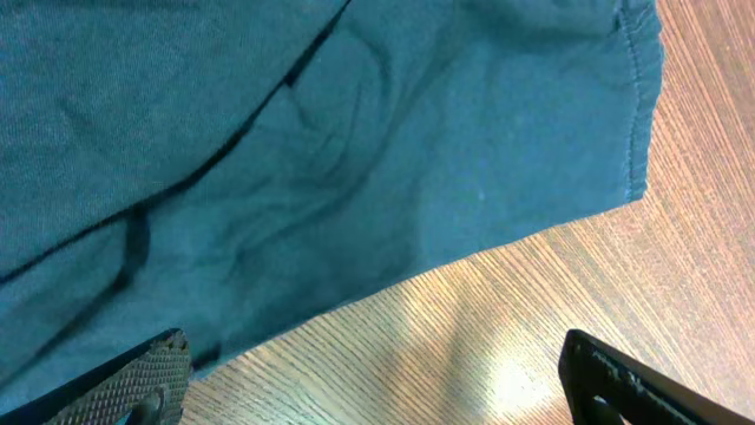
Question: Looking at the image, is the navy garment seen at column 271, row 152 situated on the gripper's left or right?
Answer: The lateral correction needed for the navy garment is to the left.

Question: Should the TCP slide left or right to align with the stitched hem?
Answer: The stitched hem lies to the gripper's right.

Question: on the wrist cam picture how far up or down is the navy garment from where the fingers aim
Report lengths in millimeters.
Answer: The vertical component of the navy garment's offset from the gripper axis, in the wrist image, is 40 mm up.

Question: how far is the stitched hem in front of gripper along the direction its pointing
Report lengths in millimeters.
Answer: The forward distance from the fingertips along the gripper's pointing direction to the stitched hem is 115 mm.

